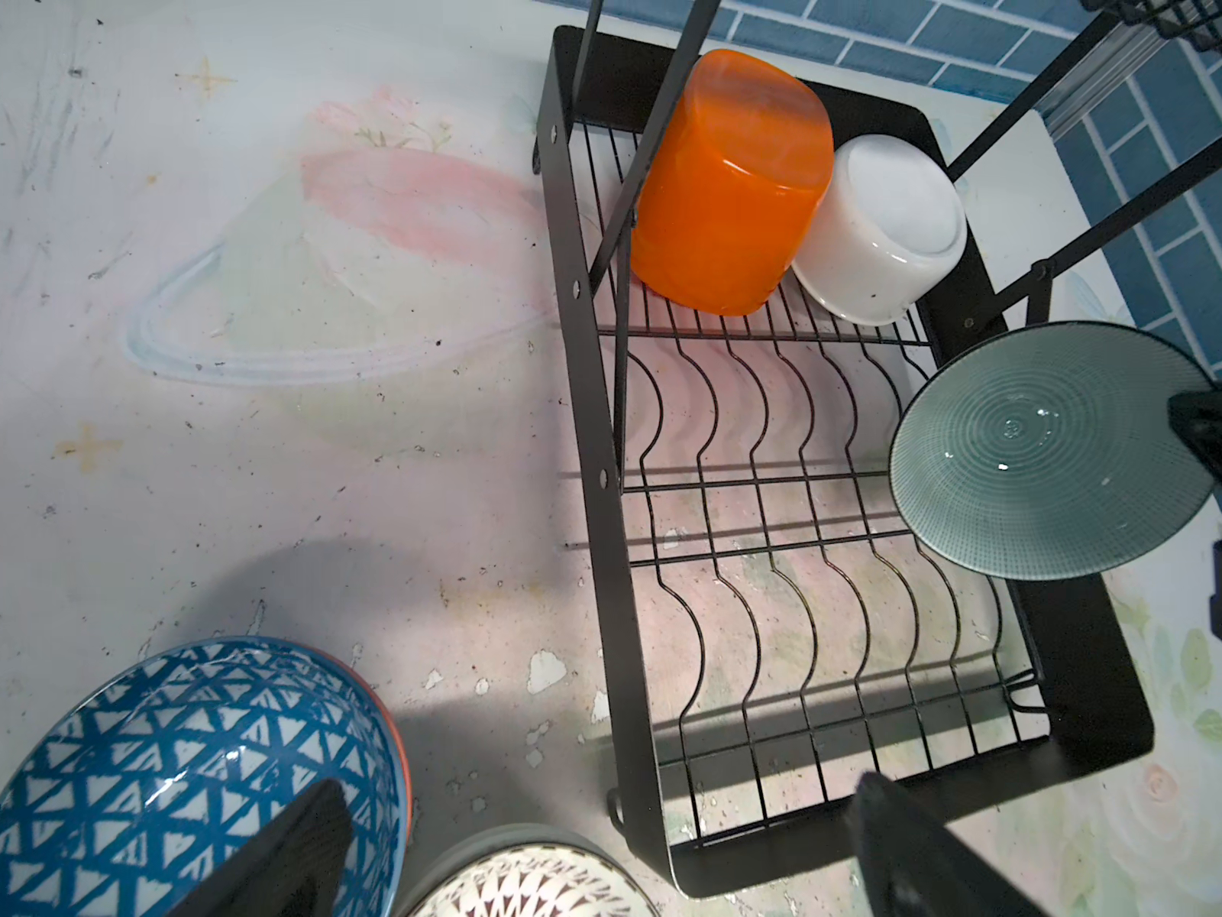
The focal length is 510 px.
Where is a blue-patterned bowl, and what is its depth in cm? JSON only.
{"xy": [194, 746], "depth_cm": 19.1}
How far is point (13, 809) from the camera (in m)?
0.150
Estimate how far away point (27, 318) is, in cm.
24.0
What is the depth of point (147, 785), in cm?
18.2
